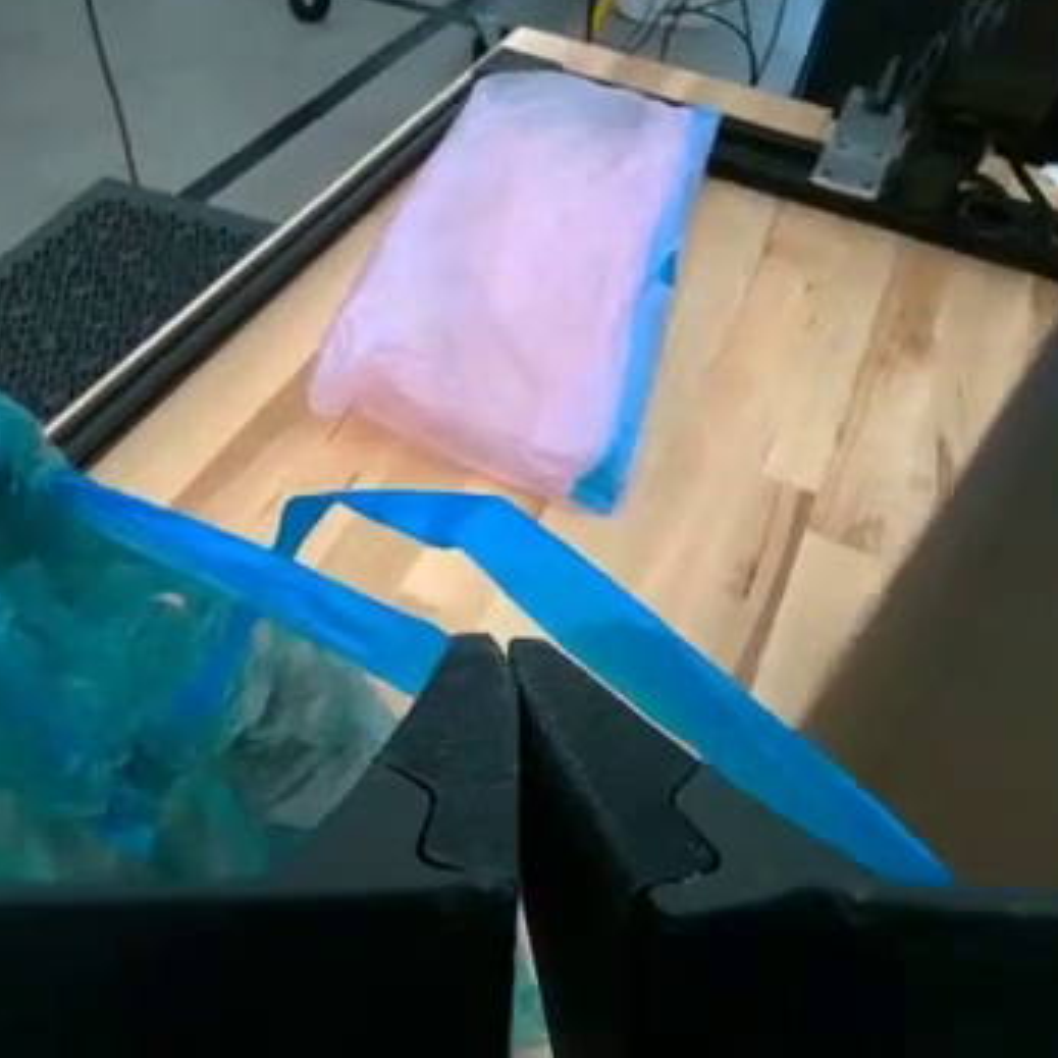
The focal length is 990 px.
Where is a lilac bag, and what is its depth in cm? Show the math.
Pixel: (493, 337)
Endpoints: (393, 224), (666, 315)
Apparent size = √((666 − 393)² + (315 − 224)²) = 288 px
Actual size ≈ 18.5 cm
Distance = focal length × actual size ÷ apparent size = 990 × 18.5 ÷ 288 = 63.6 cm
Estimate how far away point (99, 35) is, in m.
2.616
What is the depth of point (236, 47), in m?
2.608
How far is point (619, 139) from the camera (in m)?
0.753
